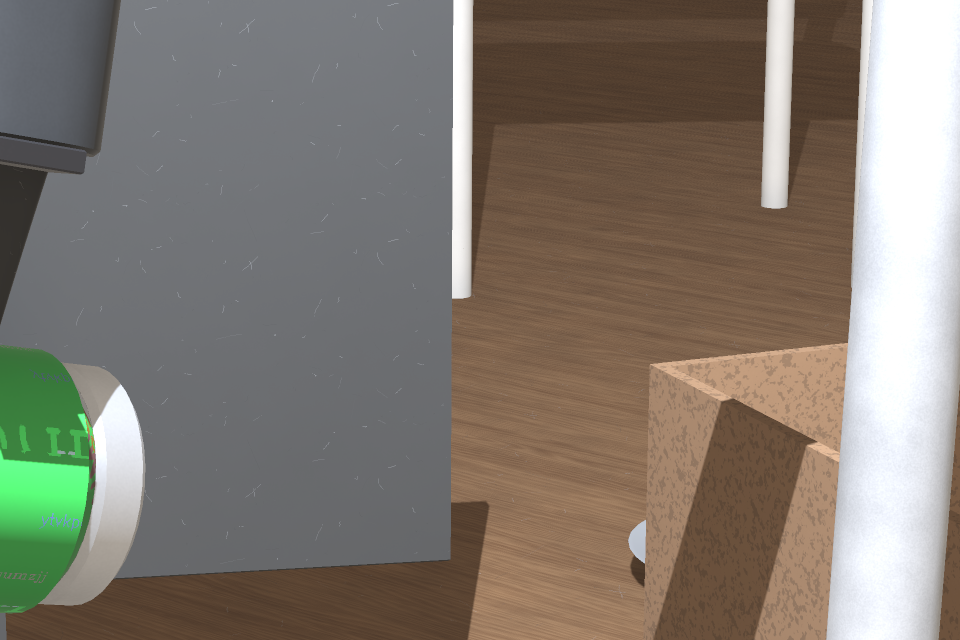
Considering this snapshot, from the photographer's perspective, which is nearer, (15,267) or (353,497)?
(15,267)

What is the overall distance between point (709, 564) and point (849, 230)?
146.2 cm

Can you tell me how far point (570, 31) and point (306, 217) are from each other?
287.1 centimetres

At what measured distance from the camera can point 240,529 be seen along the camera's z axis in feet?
4.38

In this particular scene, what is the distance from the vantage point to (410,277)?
1322 millimetres

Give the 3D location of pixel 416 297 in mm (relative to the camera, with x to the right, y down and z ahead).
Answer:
(-32, -11, 1325)

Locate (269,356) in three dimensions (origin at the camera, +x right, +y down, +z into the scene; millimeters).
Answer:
(-105, 18, 1317)

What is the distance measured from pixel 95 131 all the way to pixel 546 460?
1.26 metres

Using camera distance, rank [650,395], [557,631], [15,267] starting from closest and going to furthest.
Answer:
1. [15,267]
2. [650,395]
3. [557,631]

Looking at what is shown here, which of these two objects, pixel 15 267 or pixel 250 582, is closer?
pixel 15 267

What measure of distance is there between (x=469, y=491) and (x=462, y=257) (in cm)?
57.6

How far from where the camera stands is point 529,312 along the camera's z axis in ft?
7.66

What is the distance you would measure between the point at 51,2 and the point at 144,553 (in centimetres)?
71.8

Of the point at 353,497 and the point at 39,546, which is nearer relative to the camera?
the point at 39,546

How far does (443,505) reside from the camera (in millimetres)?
1353

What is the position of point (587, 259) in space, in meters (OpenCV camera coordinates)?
(0.103, -0.058, 2.545)

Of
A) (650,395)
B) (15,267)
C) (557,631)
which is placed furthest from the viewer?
(557,631)

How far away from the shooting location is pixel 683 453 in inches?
50.27

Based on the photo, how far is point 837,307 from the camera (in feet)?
7.75

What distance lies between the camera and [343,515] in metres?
1.34

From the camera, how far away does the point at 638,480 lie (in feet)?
6.08

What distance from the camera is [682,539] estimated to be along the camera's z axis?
128.6cm

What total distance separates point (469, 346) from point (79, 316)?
94.0cm
